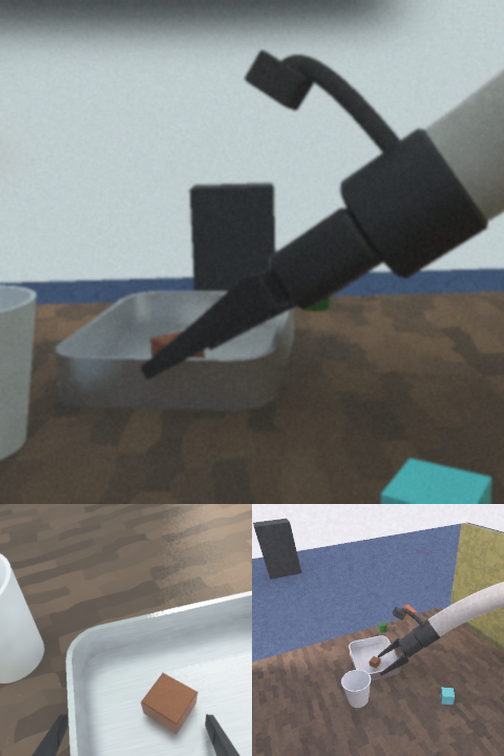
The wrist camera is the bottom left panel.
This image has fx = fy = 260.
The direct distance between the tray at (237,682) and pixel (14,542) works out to 34.9 centimeters.
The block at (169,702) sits 17.7 centimeters from the camera.
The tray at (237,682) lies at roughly 20.2 centimeters from the camera.
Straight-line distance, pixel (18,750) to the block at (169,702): 12.3 centimeters.
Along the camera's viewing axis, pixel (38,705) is 22.1 centimeters out.
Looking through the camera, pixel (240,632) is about 23.2 centimeters away.
